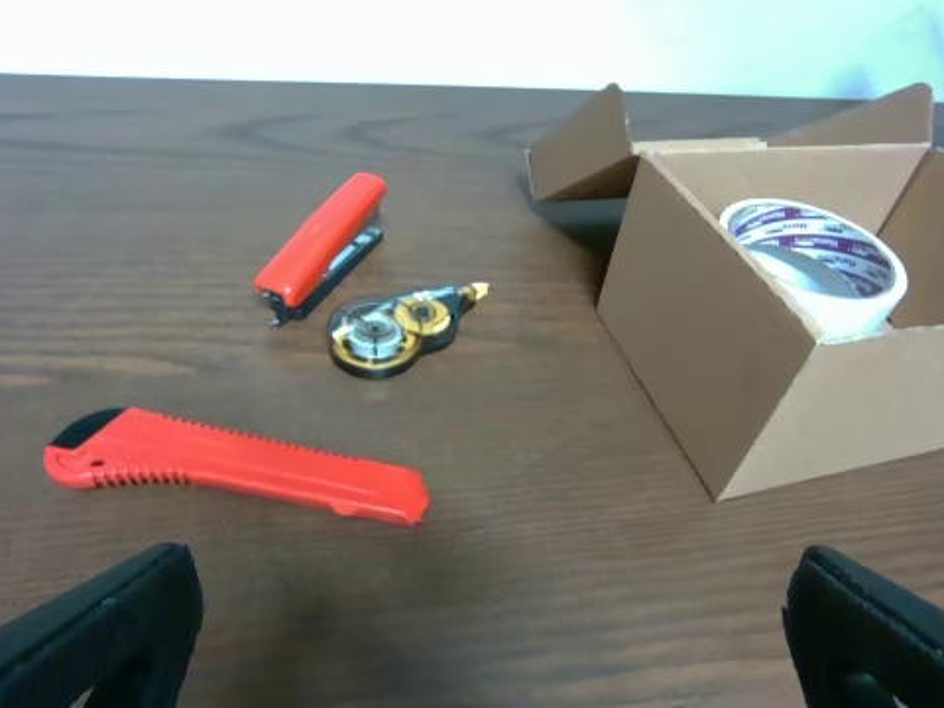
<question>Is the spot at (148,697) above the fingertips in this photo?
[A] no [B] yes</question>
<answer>[A]</answer>
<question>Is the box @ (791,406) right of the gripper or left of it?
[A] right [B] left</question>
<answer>[A]</answer>
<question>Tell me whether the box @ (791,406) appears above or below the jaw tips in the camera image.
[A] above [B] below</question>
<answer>[A]</answer>
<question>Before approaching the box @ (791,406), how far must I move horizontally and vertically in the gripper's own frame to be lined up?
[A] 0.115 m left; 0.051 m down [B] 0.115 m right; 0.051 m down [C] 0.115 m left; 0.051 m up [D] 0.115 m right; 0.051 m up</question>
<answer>[B]</answer>
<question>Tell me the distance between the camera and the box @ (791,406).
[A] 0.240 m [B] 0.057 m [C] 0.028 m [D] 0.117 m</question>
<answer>[A]</answer>
